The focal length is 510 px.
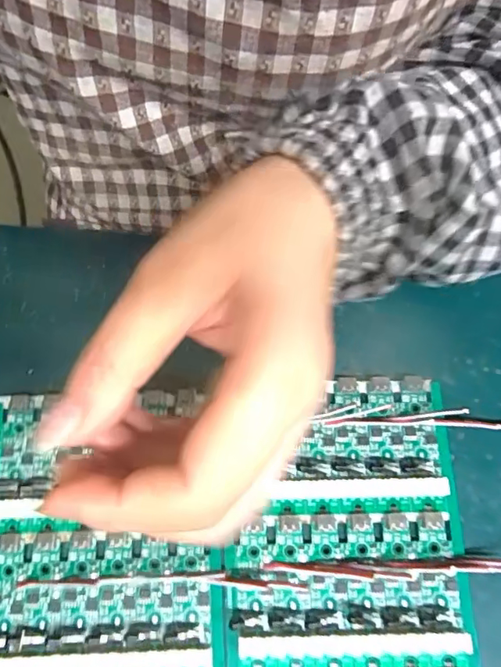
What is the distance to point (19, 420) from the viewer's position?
0.765 feet

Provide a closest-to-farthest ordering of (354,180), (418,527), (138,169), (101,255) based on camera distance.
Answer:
1. (354,180)
2. (418,527)
3. (101,255)
4. (138,169)

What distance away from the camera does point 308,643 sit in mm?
203

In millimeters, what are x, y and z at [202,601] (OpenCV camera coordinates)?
(-21, 117, 211)

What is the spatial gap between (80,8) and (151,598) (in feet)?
0.777

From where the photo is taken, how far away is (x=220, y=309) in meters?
0.149

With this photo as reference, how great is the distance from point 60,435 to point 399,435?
16.1 cm

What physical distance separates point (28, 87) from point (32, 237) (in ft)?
0.249

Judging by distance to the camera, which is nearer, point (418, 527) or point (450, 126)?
point (450, 126)

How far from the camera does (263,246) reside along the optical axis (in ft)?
0.482

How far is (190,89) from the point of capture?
0.725 feet

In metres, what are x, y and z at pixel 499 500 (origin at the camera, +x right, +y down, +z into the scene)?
(0.115, 0.078, 0.238)

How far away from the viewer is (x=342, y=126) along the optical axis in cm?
18.3

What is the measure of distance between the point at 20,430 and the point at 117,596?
0.088 metres

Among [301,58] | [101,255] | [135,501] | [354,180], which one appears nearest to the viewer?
[135,501]

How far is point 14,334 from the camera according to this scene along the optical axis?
0.827ft

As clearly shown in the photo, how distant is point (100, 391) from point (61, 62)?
15.2 centimetres

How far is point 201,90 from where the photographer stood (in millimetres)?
222

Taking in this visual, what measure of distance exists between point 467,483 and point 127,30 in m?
0.242

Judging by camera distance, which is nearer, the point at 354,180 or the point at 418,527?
the point at 354,180

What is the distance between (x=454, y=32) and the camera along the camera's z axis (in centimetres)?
24.9

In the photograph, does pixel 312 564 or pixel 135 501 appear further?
pixel 312 564

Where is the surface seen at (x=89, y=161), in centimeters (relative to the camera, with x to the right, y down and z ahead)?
(-9.5, -9.9, 29.6)
